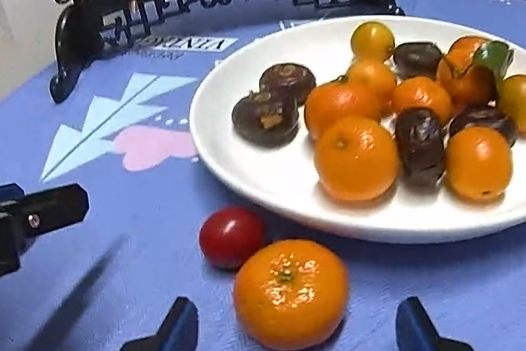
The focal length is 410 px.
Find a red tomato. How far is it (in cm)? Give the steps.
Pixel: (231, 236)
Endpoints: (205, 259), (255, 214)
Size in pixels = √((255 − 205)² + (259 − 214)²) = 67 px
Real size ≈ 3.1 cm
Depth = focal length × real size / size in pixels = 410 × 3.1 / 67 = 19.0 cm
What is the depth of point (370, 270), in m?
0.183
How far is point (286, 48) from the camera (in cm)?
31.7
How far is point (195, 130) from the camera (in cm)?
21.8
